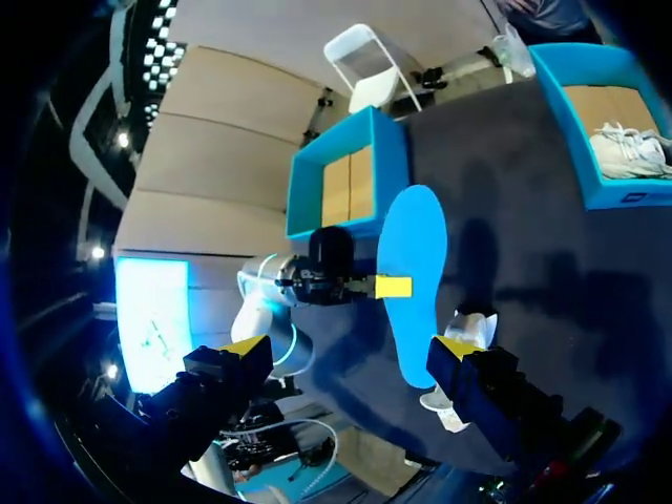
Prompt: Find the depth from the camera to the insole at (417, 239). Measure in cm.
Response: 24.4cm

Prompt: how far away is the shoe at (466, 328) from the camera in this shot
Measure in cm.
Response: 30.6cm

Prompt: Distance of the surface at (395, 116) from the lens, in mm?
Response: 1460mm

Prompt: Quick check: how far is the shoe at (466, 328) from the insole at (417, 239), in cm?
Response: 18.2cm

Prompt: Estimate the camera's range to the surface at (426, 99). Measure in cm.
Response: 128.6cm

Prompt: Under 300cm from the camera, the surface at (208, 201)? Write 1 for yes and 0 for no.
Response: 1

